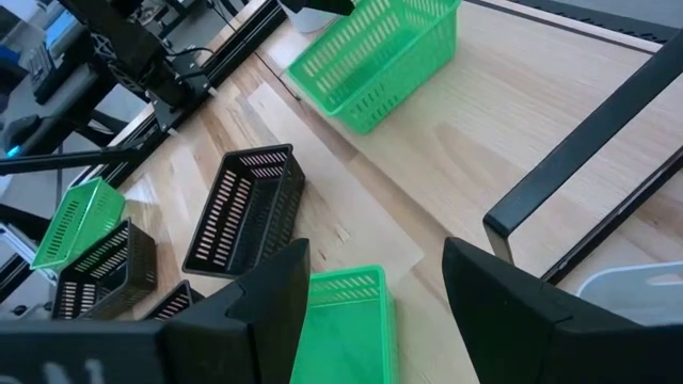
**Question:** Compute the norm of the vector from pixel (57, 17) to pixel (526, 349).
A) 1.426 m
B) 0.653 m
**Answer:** A

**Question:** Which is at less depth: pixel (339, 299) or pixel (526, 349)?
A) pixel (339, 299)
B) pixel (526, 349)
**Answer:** B

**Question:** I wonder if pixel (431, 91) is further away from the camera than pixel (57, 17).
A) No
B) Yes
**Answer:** A

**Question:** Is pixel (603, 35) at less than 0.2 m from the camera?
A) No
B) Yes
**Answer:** A

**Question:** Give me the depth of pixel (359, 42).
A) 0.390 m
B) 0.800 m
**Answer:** A

